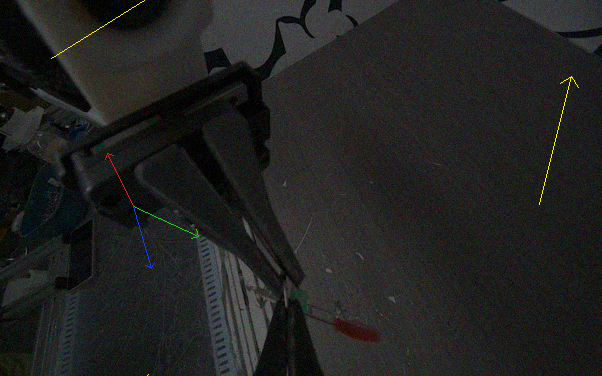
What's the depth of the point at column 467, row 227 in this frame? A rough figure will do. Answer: about 0.34 meters
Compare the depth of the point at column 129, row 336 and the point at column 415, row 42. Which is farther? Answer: the point at column 415, row 42
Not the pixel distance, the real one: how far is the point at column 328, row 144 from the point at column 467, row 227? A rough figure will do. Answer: about 0.28 meters
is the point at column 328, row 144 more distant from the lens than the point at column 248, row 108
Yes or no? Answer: yes
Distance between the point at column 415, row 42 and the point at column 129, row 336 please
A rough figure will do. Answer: about 0.89 meters
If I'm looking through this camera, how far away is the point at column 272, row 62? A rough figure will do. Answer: about 0.65 meters
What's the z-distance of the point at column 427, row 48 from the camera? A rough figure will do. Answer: about 0.49 meters
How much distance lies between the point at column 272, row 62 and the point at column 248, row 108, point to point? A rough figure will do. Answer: about 0.62 meters
